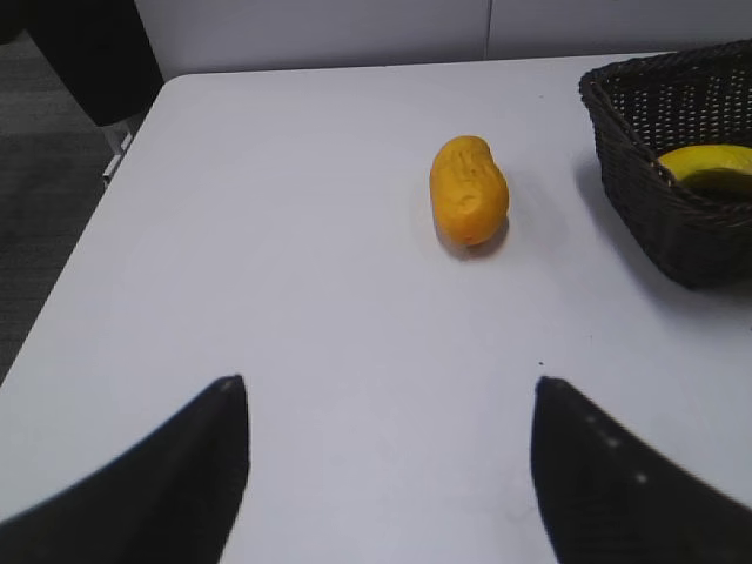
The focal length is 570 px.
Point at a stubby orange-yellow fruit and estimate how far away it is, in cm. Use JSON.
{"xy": [469, 192], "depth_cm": 45.0}
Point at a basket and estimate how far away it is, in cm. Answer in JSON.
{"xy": [658, 212], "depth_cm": 39.6}
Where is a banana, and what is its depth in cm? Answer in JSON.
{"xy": [711, 168], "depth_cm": 45.2}
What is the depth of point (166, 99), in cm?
68.7
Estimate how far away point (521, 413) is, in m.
0.377
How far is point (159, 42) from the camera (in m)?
0.702
